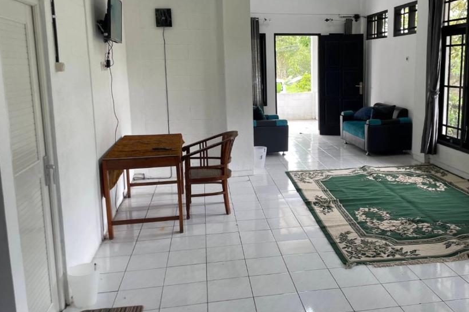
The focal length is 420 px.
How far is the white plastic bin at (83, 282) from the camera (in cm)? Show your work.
Opposite edges: (83, 263), (83, 308)
Real size ~ 27.7 cm
Size in the image = 308 - 263 = 45 px
Distance from the camera = focal length * real size / size in the image = 420 * 27.7 / 45 = 258.5 cm
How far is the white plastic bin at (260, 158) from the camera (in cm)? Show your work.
Opposite edges: (260, 146), (260, 170)
Real size ~ 34.1 cm
Size in the image = 170 - 146 = 24 px
Distance from the camera = focal length * real size / size in the image = 420 * 34.1 / 24 = 596.8 cm
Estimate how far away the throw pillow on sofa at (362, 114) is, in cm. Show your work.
Opposite edges: (353, 114), (372, 114)
Real size ~ 32.4 cm
Size in the image = 372 - 353 = 19 px
Distance from the camera = focal length * real size / size in the image = 420 * 32.4 / 19 = 716.2 cm
